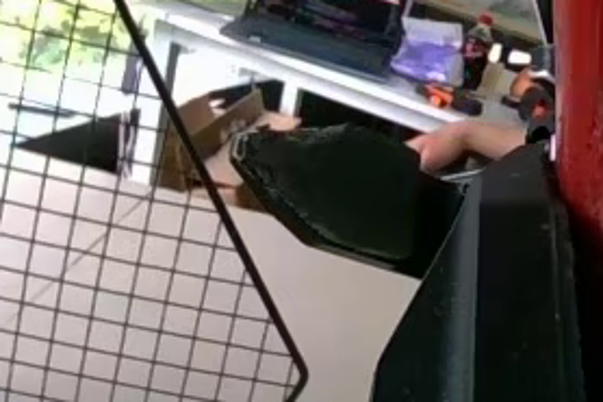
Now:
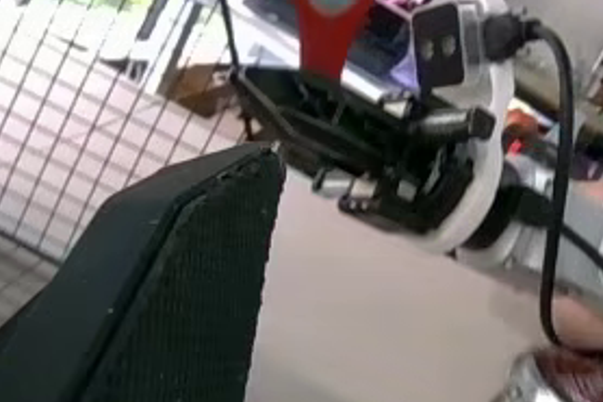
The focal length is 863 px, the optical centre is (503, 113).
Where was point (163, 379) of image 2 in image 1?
on the gripper
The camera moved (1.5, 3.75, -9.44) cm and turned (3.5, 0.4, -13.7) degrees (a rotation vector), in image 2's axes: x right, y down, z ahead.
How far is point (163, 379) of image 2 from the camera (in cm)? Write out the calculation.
In image 1: it moves with the camera, so can't triangulate
Depth by eye ≈ 6.8 cm
